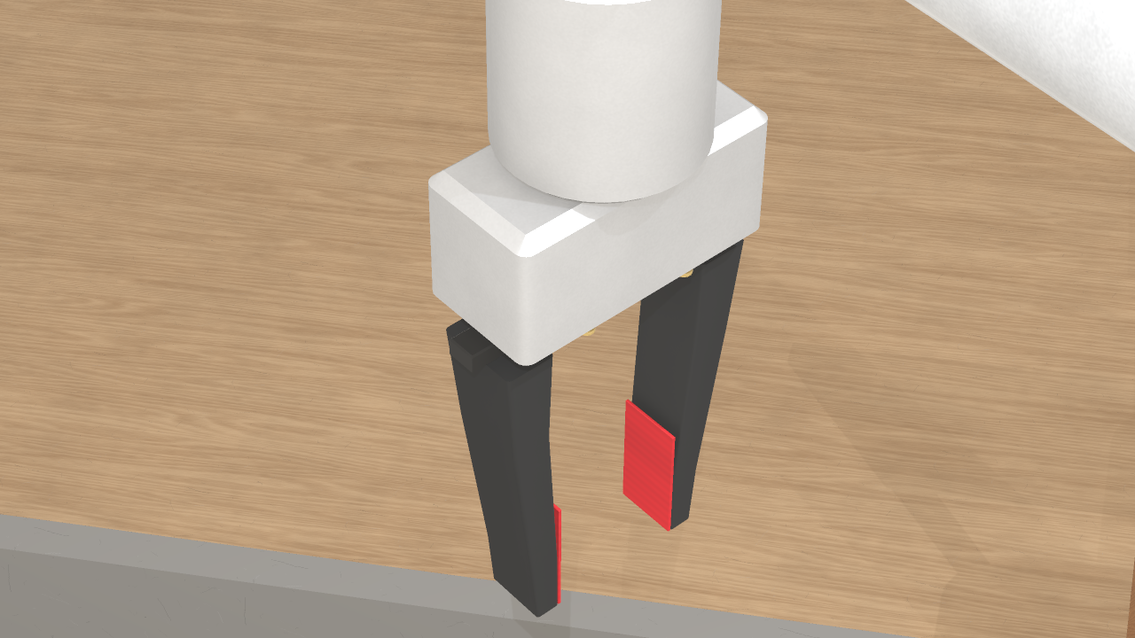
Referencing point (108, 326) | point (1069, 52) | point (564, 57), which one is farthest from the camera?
point (108, 326)

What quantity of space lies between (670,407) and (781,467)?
1853 millimetres

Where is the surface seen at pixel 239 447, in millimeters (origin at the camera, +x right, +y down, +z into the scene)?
(-336, 131, 2642)

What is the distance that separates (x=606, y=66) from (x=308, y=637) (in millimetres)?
560

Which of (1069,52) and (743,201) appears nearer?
(1069,52)

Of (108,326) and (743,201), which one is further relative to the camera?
(108,326)

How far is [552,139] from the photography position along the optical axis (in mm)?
612

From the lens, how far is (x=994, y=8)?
410 millimetres

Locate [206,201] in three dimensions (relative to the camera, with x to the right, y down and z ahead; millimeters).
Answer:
(-417, -136, 2972)

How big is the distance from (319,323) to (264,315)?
65 millimetres

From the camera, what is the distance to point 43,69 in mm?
3206

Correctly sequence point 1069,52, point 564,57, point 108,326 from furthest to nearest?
point 108,326 > point 564,57 > point 1069,52

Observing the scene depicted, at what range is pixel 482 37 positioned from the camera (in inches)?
125.97

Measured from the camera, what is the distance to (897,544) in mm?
2475

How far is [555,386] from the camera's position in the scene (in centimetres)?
268.3

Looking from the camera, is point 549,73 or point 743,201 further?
point 743,201

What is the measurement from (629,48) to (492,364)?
10.5 centimetres

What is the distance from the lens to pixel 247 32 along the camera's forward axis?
3242 millimetres

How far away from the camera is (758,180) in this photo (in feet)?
2.19

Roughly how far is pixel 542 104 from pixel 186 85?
2604 mm

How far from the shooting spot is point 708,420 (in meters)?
2.63

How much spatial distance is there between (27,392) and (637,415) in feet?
6.82

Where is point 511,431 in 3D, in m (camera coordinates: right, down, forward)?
(-0.015, 0.029, 0.669)
